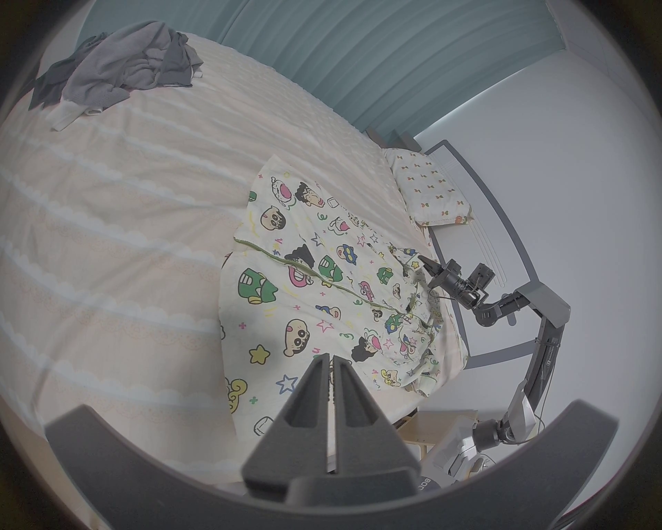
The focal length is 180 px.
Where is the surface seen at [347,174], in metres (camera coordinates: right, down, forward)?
(0.058, -0.297, 0.544)

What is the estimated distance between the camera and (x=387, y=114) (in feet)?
3.90

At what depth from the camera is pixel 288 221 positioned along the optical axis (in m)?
0.28

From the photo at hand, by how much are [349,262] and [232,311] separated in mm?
233

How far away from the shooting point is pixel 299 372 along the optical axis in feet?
0.63

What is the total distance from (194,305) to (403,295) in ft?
1.48

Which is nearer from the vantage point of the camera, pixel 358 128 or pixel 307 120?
pixel 307 120

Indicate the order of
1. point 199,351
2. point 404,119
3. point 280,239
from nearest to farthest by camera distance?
point 199,351, point 280,239, point 404,119

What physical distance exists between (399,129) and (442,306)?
1.54 meters

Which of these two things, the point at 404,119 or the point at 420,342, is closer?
the point at 420,342

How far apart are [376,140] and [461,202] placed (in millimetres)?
863

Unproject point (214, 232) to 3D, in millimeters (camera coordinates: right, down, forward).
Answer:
(-145, -41, 200)

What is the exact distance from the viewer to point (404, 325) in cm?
38.9

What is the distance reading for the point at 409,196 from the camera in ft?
2.86

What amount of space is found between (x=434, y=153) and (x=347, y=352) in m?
1.51

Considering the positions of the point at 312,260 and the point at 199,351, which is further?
the point at 312,260

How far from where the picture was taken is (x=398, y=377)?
294 mm

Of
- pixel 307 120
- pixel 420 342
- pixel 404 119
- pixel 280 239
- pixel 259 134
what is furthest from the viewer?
pixel 404 119

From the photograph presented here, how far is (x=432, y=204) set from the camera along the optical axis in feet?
2.73

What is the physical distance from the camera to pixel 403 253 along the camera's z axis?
0.52 metres

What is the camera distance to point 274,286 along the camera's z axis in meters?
0.22

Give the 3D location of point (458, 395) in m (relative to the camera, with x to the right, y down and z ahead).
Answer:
(0.646, 0.653, 0.644)

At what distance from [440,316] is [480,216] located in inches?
27.84
